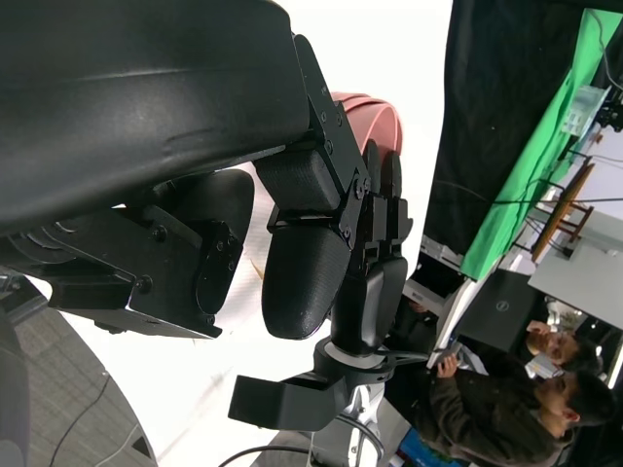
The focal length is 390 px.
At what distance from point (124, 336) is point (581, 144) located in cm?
146.0

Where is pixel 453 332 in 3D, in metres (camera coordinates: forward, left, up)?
(1.560, -0.553, -0.401)

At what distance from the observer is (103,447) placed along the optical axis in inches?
47.00

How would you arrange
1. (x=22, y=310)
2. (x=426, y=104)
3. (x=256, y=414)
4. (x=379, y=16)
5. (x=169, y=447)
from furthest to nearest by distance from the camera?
(x=22, y=310) > (x=426, y=104) > (x=169, y=447) > (x=379, y=16) > (x=256, y=414)

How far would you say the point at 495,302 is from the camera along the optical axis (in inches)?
60.53

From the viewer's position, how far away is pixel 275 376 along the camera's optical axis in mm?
581

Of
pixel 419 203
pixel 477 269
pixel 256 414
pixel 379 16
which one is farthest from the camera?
pixel 477 269

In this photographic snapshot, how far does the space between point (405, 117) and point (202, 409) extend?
1.485ft

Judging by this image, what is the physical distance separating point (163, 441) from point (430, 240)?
96.4cm

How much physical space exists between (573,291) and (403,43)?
1220 millimetres

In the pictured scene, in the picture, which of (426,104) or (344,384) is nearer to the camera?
(344,384)

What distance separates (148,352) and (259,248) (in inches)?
5.53

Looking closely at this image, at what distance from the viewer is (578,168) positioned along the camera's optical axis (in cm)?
123.8

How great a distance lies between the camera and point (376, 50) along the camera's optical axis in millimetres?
401

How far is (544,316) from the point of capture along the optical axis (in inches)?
58.26

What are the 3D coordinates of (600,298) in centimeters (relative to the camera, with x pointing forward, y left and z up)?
(125.3, -92.9, -21.3)

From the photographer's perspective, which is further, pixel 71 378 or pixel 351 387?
pixel 71 378

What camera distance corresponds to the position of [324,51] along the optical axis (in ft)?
1.114

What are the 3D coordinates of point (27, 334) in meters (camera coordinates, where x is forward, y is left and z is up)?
(0.852, 0.645, -0.225)

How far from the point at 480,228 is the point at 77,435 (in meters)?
1.280

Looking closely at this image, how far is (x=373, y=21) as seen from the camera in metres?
0.375

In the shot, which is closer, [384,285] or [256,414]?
[256,414]

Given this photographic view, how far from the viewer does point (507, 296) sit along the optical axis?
1526 millimetres
